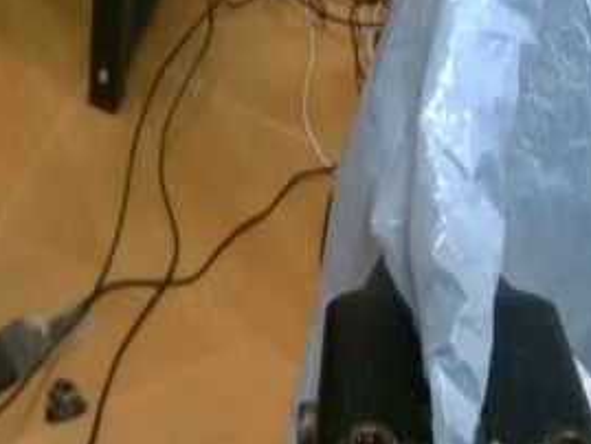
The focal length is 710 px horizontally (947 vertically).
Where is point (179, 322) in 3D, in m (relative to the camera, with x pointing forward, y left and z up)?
(1.102, 0.171, -0.116)

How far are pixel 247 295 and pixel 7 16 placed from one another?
0.603 meters

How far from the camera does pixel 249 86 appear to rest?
1.423m

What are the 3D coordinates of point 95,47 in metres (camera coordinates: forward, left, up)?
(1.210, 0.316, 0.209)

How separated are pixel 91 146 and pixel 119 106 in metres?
0.086

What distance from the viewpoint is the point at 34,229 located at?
1.129 meters

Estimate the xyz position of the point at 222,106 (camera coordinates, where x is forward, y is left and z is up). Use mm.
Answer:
(1373, 128, 159)

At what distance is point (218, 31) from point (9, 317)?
0.638 metres

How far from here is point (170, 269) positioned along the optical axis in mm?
1149

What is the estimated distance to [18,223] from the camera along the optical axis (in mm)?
1128

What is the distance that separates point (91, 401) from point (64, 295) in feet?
0.463

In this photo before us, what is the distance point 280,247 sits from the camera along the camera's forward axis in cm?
122.8

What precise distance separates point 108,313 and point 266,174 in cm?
35.9

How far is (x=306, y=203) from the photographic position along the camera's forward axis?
1297 millimetres

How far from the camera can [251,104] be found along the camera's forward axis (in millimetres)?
1397

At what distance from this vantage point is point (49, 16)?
4.544ft

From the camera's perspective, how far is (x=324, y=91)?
58.08 inches

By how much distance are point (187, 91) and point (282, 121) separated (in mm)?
180
